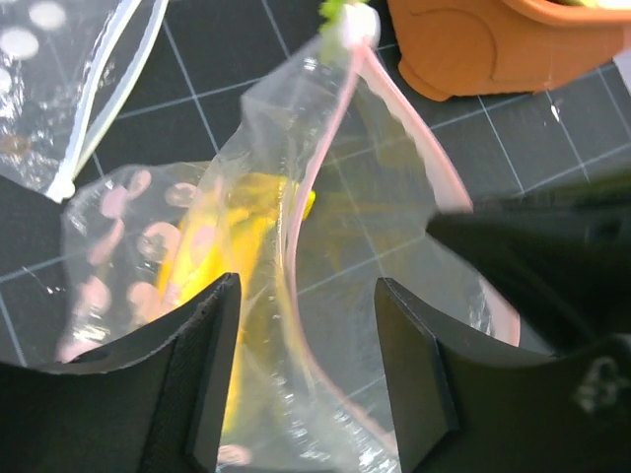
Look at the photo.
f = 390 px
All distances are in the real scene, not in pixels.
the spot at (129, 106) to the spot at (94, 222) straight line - 11.4 cm
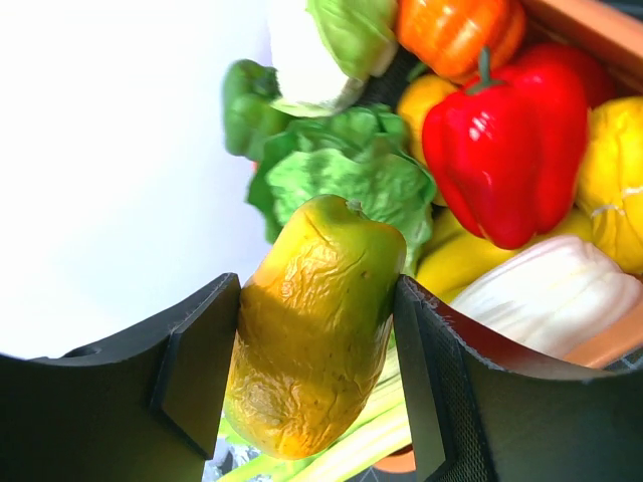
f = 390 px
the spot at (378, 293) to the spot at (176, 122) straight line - 41.6 cm
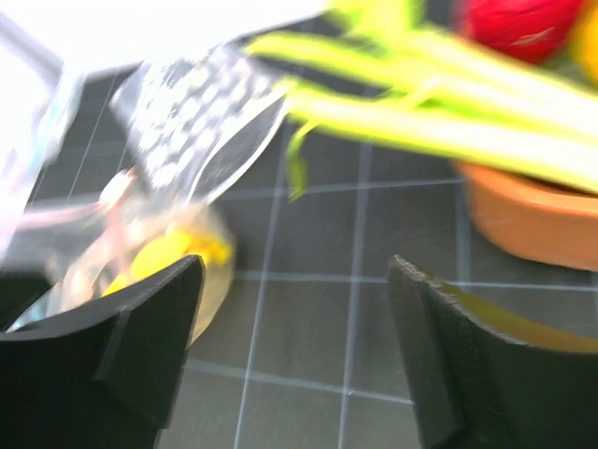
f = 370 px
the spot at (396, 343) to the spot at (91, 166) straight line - 59.2 cm
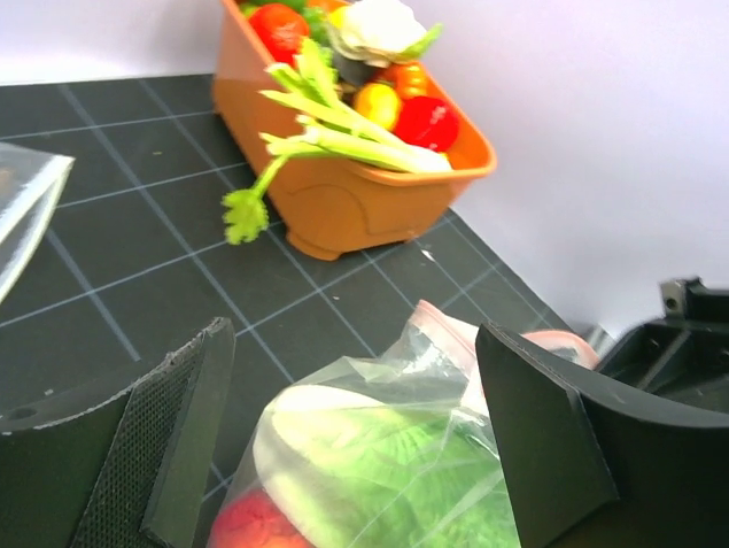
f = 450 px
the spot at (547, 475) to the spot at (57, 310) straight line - 43.4 cm
